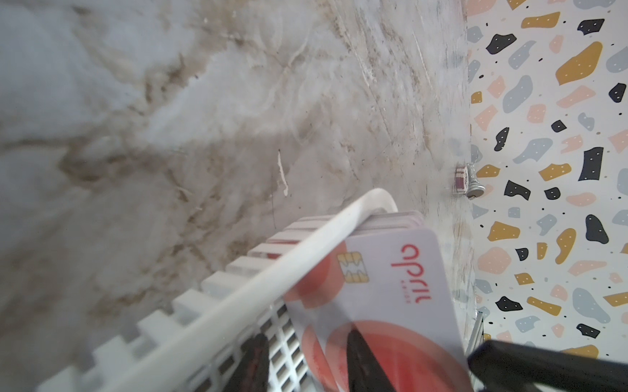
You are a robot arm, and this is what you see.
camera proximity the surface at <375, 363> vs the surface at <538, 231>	the surface at <375, 363>
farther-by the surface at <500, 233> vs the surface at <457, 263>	15.1 centimeters
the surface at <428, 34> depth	28.6 centimeters
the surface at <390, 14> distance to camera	20.7 centimeters
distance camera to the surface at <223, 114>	9.1 centimeters
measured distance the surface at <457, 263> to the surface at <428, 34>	29.4 centimeters
